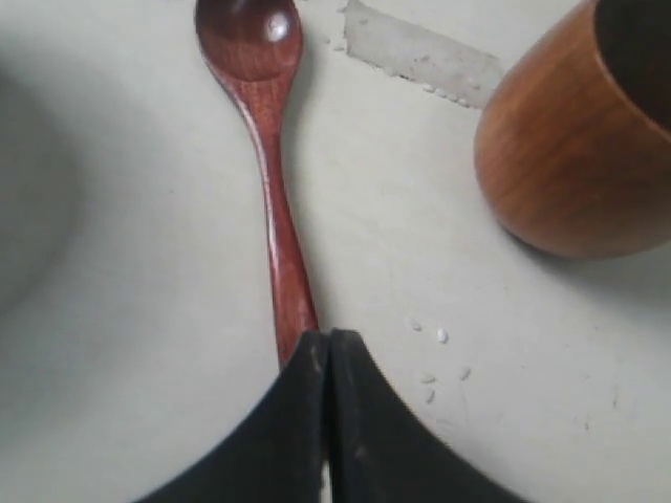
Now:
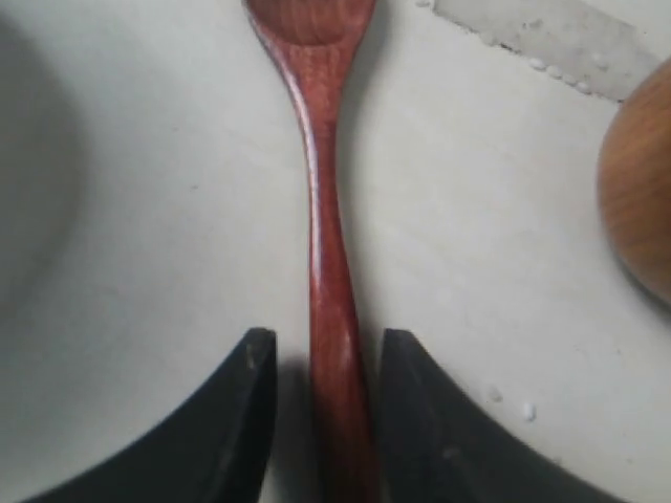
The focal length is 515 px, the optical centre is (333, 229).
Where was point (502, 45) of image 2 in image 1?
[401, 75]
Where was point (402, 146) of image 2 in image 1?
[331, 151]
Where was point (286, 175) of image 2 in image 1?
[244, 177]
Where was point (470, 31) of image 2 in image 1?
[375, 67]
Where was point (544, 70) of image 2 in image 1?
[433, 92]
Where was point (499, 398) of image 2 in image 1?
[419, 328]
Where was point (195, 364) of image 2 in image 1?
[183, 321]
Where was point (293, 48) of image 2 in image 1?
[242, 83]
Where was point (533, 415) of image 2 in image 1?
[445, 338]
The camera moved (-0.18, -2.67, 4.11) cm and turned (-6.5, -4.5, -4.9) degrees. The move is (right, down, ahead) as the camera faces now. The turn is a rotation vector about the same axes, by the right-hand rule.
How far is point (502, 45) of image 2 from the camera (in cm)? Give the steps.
In image 1: (401, 75)
Lens distortion: small
With the camera's turn undone = (401, 75) rotated by (6.5, 4.5, 4.9) degrees = (463, 15)
Disparity in x = 463 - 502 = -39 px
Pixels from centre = 463 - 333 = 130 px
Depth = (focal length × move right - pixels from centre × move ahead) / disparity = (515 × (-0.18) - 130 × 4.11) / (-39) = (-92.7 - 534.3) / (-39) = -627 / (-39) = 16.1 cm
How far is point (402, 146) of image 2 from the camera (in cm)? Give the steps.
In image 1: (331, 151)
Lens distortion: small
With the camera's turn undone = (331, 151) rotated by (6.5, 4.5, 4.9) degrees = (381, 91)
Disparity in y = 91 - 146 = -55 px
Pixels from centre = 91 - 229 = -138 px
Depth = (focal length × move down - pixels from centre × move ahead) / disparity = (515 × (-2.67) - (-138) × 4.11) / (-55) = (-1375.05 - (-567.18)) / (-55) = -807.87 / (-55) = 14.7 cm
